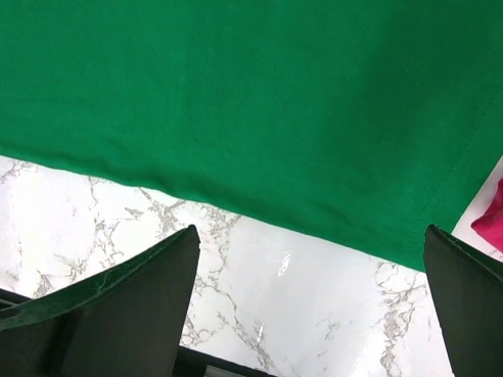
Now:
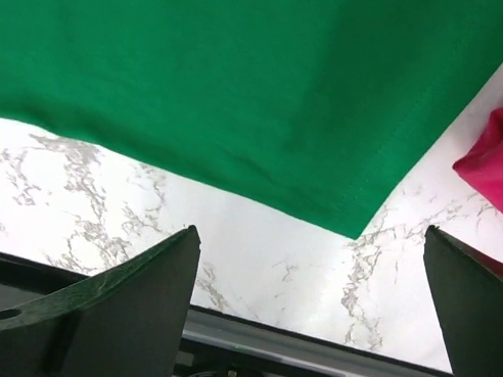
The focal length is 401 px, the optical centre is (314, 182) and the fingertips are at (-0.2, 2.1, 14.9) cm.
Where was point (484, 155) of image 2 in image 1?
[496, 215]
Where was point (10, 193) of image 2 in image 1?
[98, 258]
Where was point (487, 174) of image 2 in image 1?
[500, 230]
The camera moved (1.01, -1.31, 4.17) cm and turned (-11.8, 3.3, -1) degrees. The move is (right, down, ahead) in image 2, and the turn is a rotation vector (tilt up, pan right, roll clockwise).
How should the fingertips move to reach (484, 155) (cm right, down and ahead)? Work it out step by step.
Same point in image 1: (496, 215)
Lens distortion: small
With the camera's turn undone = (496, 215) rotated by (11.8, -3.3, 1) degrees = (469, 135)
Parallax in y = 135 - 155 = -20 px
Pixels from centre = 135 - 182 = -47 px
Depth = (focal length · move down - pixels from centre · move ahead) / parallax = (401 · (-1.31) - (-47) · 4.17) / (-20) = (-525.31 - (-195.99)) / (-20) = -329.32 / (-20) = 16.5 cm
Right of the camera = (x - centre x) · depth / focal length = (484 - 314) · 16.5 / 401 = 7.0 cm
Down from the camera = (y - centre y) · depth / focal length = (155 - 182) · 16.5 / 401 = -1.1 cm
Offset = (right, down, depth) - fingertips = (7.0, -1.1, 16.5) - (-0.2, 2.1, 14.9) = (7.2, -3.2, 1.6) cm
Would the fingertips close on that exact spot? no
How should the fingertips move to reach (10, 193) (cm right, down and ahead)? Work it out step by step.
Same point in image 1: (98, 258)
Lens distortion: small
With the camera's turn undone = (98, 258) rotated by (11.8, -3.3, 1) degrees = (71, 172)
Parallax in x = 71 - 10 = 61 px
Pixels from centre = 71 - 314 = -243 px
Depth = (focal length · move right - pixels from centre · move ahead) / parallax = (401 · 1.01 - (-243) · 4.17) / 61 = (405.01 - (-1013.31)) / 61 = 1418.32 / 61 = 23.3 cm
Right of the camera ≈ -17.9 cm
Down from the camera ≈ 0.6 cm
Offset = (right, down, depth) - fingertips = (-17.9, 0.6, 23.3) - (-0.2, 2.1, 14.9) = (-17.7, -1.5, 8.4) cm
Would the fingertips close on that exact spot? no
